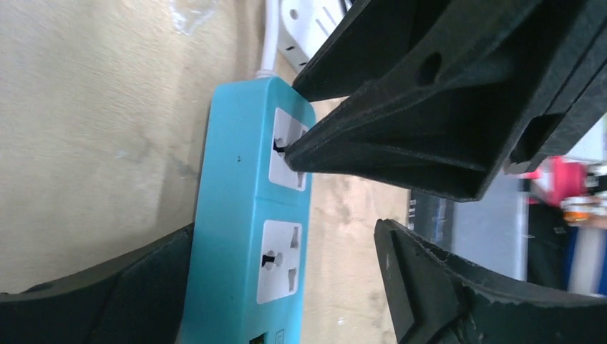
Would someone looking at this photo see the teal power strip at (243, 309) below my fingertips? Yes.
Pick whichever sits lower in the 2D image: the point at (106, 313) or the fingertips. In the 2D image, the point at (106, 313) appears lower than the fingertips.
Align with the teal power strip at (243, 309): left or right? Hmm, left.
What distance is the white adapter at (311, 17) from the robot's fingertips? approx 12.4 cm
